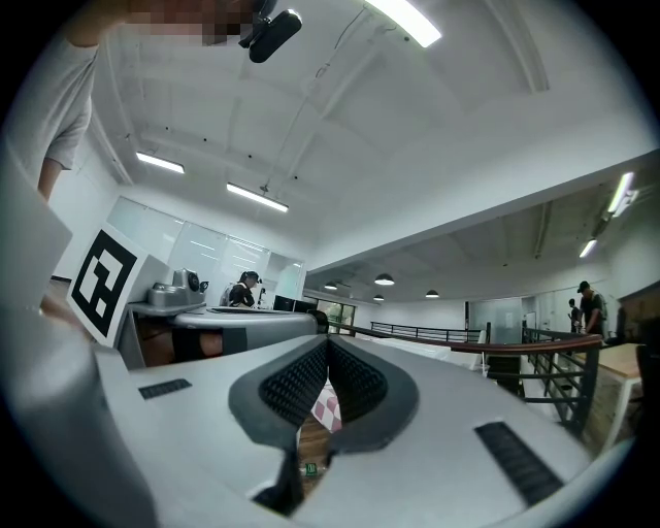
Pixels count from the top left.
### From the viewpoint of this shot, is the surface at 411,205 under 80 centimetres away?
No

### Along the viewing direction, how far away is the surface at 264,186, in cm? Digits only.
232.6

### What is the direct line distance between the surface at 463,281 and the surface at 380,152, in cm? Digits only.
557.0

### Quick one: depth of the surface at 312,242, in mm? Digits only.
4441

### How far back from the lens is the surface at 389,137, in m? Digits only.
2.067

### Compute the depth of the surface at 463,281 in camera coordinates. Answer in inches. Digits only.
192.9

